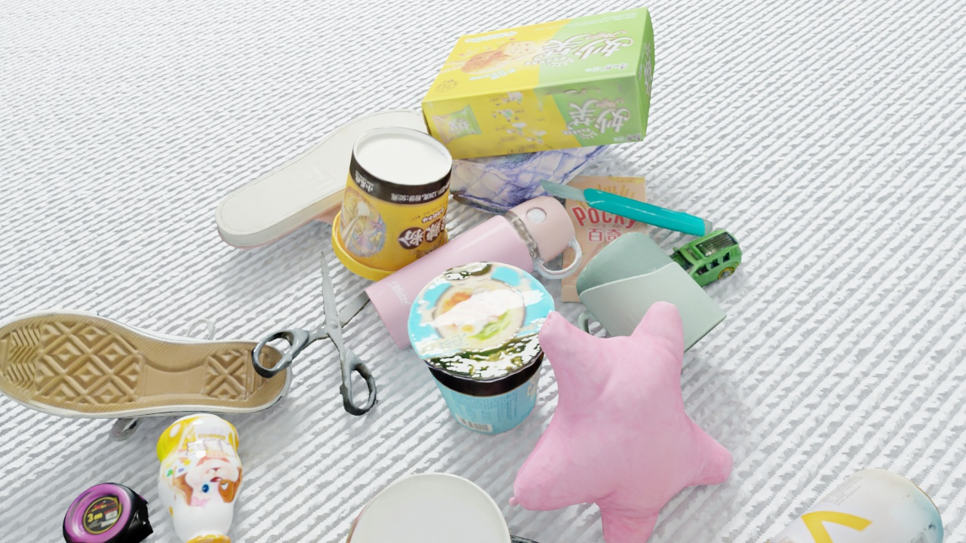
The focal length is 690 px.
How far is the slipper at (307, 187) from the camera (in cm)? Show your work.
Edge pixels: (222, 239), (424, 119)
True size across the line of sight ≈ 26.1 cm
Size in pixels = √((424 − 222)² + (239 − 119)²) = 235 px
Distance from the camera = focal length × true size ÷ size in pixels = 690 × 26.1 ÷ 235 = 76.6 cm
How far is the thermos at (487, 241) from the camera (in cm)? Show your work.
Edge pixels: (377, 314), (573, 226)
True size across the line of sight ≈ 20.0 cm
Size in pixels = √((573 − 377)² + (314 − 226)²) = 215 px
Distance from the camera = focal length × true size ÷ size in pixels = 690 × 20.0 ÷ 215 = 64.2 cm
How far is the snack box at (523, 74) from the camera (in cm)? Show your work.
Edge pixels: (423, 99), (653, 72)
True size across the line of sight ≈ 23.3 cm
Size in pixels = √((653 − 423)² + (99 − 72)²) = 232 px
Distance from the camera = focal length × true size ÷ size in pixels = 690 × 23.3 ÷ 232 = 69.3 cm
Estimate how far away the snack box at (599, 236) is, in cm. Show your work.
Edge pixels: (584, 175), (578, 302)
True size across the line of sight ≈ 12.9 cm
Size in pixels = √((584 − 578)² + (302 − 175)²) = 127 px
Distance from the camera = focal length × true size ÷ size in pixels = 690 × 12.9 ÷ 127 = 70.1 cm
